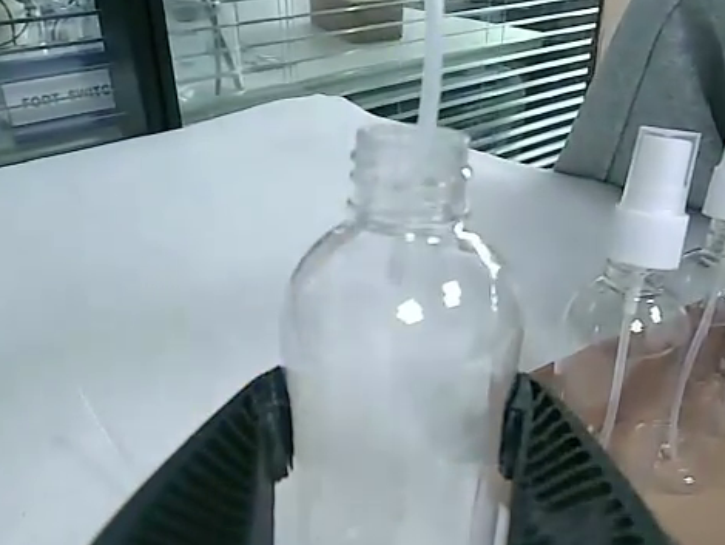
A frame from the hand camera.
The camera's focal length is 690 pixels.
**Question:** Can you tell how far the uncapped bottle @ 403,291 is from the camera? Use a full sentence.
**Answer:** The uncapped bottle @ 403,291 lies at roughly 121 mm from the camera.

**Question:** How far is the spot at 688,465 from the uncapped bottle @ 403,291? Use a full sentence.
**Answer:** The distance separating the spot at 688,465 and the uncapped bottle @ 403,291 is roughly 221 mm.

**Question:** How far into the scene is the spot at 688,465, counting from the camera? Use a full sentence.
**Answer:** The estimated depth of the spot at 688,465 from the camera is 283 mm.

**Question:** which one closer to camera, the spot at 400,544 or the spot at 210,479? Use a full sentence.
**Answer:** The spot at 400,544 and the spot at 210,479 differ in depth, and the closer of them is the spot at 210,479.

**Question:** From where this photo was taken, how far away is the spot at 213,371? Use a full sentence.
**Answer:** From the viewpoint of this photo, the spot at 213,371 is 367 mm away.

